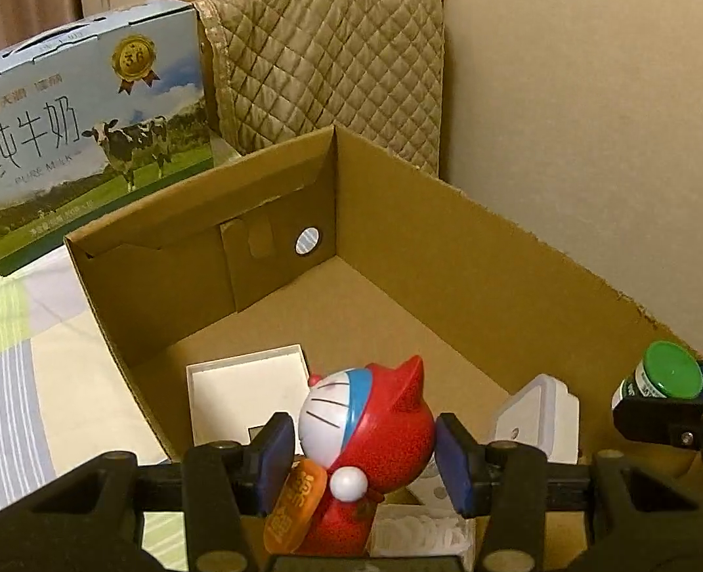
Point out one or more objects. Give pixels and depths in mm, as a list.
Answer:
- figurine (371,446): 130 mm

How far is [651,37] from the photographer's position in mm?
520

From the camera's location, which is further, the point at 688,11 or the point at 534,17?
the point at 534,17

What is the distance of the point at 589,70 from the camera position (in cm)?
62.7

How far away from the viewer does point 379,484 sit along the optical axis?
132 mm

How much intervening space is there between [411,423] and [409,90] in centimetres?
71.7

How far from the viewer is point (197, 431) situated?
0.306 meters

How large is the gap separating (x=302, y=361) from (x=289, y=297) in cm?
7.3

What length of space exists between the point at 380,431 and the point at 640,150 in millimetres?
685

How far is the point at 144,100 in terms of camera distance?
1.430 feet

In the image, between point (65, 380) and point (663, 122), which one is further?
point (663, 122)

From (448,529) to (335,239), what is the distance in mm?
264

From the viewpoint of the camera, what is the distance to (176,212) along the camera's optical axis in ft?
0.992

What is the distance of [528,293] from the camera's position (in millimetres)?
280

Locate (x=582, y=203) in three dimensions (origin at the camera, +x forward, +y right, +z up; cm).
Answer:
(74.5, 38.2, 14.0)

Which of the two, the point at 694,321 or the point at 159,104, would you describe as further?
the point at 694,321

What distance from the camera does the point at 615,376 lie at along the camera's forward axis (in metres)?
0.248

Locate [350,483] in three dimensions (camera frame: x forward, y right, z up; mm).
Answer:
(123, 0, -52)
